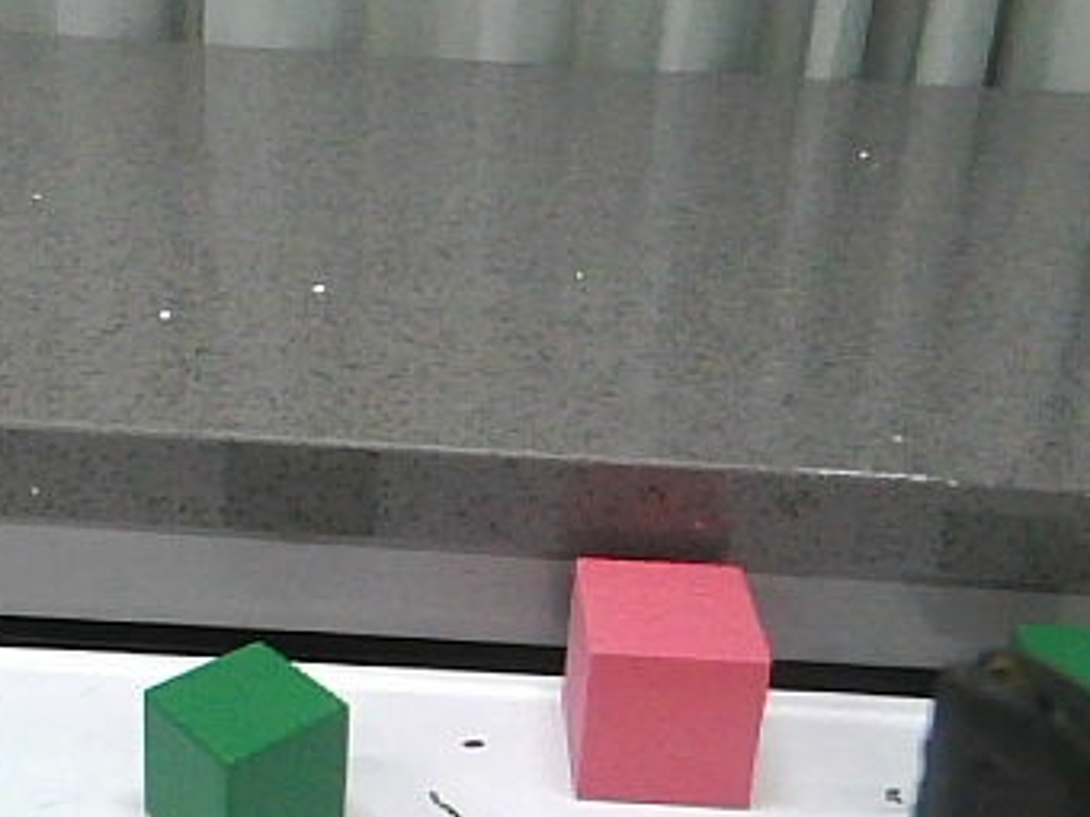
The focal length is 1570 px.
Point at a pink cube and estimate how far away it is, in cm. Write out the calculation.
Location: (668, 655)
Edges: (660, 803), (674, 566)
Apparent size = sqrt((674 - 660)^2 + (803 - 566)^2) = 237 px
True size ≈ 8.1 cm
Distance = focal length * true size / apparent size = 1570 * 8.1 / 237 = 53.7 cm
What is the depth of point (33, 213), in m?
0.778
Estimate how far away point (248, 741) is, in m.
0.478
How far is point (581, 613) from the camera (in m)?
0.541
